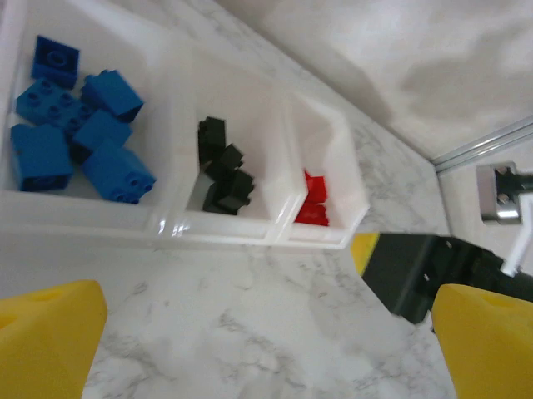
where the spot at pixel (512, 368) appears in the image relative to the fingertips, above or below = below
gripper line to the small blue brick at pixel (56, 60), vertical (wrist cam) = 4cm up
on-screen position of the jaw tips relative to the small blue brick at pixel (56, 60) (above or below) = below
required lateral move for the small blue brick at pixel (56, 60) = left
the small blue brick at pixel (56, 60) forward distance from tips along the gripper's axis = 22cm
